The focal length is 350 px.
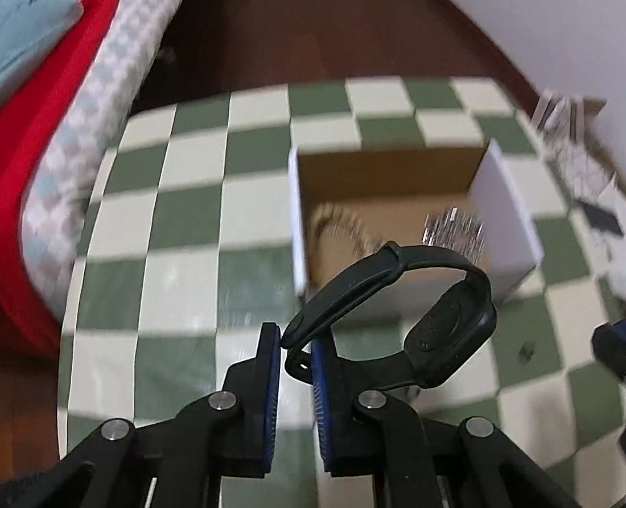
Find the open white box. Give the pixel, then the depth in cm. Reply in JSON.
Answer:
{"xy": [510, 206], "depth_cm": 25.1}

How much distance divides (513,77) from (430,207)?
1170 millimetres

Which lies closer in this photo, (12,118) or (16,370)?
(12,118)

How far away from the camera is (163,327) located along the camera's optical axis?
280 mm

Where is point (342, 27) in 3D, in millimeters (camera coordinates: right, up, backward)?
(142, 984, -1293)

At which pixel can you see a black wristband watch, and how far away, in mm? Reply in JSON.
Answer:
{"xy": [447, 332], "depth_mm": 111}

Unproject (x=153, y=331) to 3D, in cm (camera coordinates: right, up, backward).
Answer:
(-13.8, -6.9, -27.8)

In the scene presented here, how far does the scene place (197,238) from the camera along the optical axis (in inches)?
12.56

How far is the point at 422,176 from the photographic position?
0.995ft

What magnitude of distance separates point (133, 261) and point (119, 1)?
77.5cm

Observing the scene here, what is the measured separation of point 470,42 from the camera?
4.093ft

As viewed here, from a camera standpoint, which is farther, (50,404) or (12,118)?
(50,404)

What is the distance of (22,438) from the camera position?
0.58 m

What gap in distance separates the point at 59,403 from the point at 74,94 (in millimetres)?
472

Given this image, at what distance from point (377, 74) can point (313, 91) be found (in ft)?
2.82

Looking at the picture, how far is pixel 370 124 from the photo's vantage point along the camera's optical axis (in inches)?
14.89

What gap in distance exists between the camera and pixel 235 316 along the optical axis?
284 mm

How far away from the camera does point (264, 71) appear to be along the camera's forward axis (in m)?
1.15

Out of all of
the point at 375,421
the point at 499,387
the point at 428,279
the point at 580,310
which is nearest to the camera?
the point at 375,421
